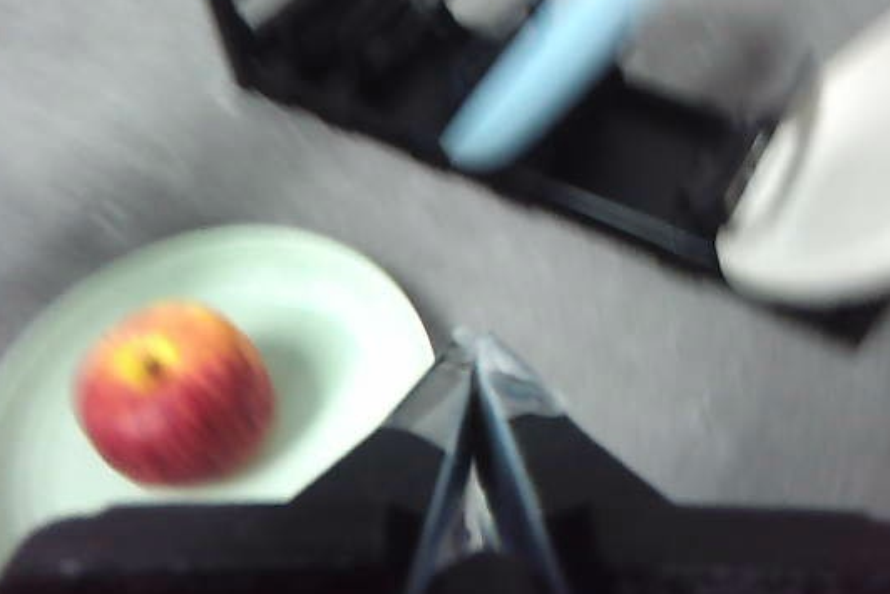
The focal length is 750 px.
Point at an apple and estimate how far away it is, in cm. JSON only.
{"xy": [173, 389], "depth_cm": 29.0}
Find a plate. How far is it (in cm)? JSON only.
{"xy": [340, 338], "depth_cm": 37.3}
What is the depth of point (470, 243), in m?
0.417
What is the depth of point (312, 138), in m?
0.471
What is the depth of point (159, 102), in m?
0.494
